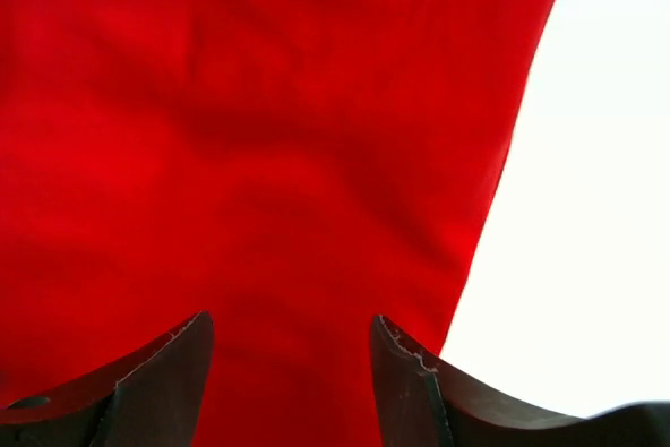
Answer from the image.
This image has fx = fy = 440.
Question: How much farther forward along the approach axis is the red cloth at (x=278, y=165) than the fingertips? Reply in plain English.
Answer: The red cloth at (x=278, y=165) lies ahead of the gripper tips, along the gripper axis, by 0.071 meters.

